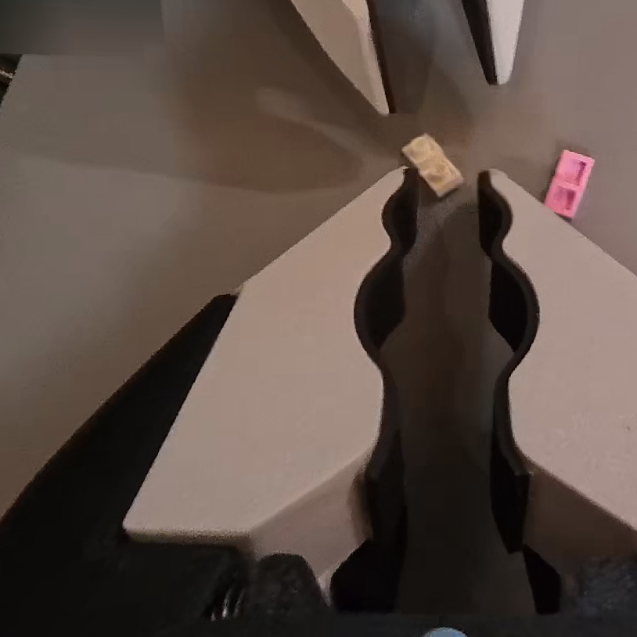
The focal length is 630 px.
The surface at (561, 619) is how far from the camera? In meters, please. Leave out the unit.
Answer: 0.05
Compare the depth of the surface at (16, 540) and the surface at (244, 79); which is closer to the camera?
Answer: surface at (16, 540)
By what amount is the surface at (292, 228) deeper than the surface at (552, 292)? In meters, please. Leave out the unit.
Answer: 0.07
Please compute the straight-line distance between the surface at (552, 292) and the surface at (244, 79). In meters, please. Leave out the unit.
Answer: 0.12
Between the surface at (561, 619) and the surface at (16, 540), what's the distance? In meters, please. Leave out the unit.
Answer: 0.05
